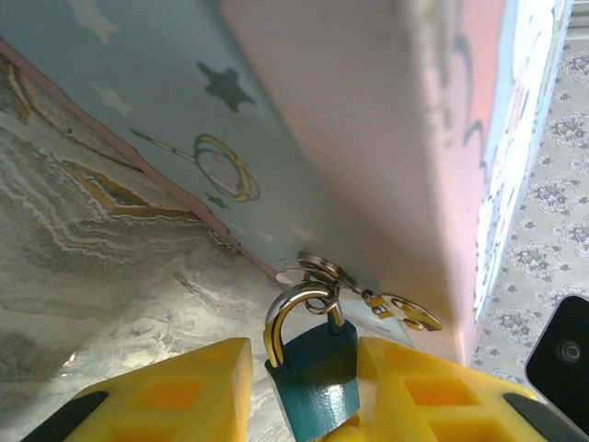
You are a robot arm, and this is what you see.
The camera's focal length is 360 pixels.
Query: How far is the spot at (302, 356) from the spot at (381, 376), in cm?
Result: 2.6 cm
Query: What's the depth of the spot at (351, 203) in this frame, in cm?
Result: 5.5 cm
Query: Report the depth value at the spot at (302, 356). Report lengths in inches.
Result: 3.6 in
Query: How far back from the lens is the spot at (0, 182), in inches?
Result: 2.6 in
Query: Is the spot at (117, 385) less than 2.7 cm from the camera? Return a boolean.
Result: False
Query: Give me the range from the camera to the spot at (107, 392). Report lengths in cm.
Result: 6.3 cm
